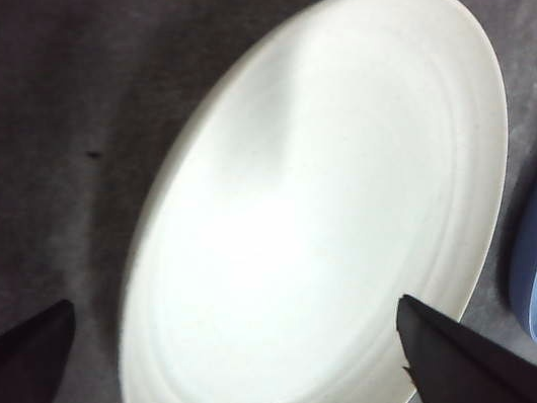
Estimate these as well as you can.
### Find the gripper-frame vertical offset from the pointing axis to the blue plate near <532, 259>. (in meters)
It's 0.07 m down.

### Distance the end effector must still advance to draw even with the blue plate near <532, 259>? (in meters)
Around 0.17 m to go.

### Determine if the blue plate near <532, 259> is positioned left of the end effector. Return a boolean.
false

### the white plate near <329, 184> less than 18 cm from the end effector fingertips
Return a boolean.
true

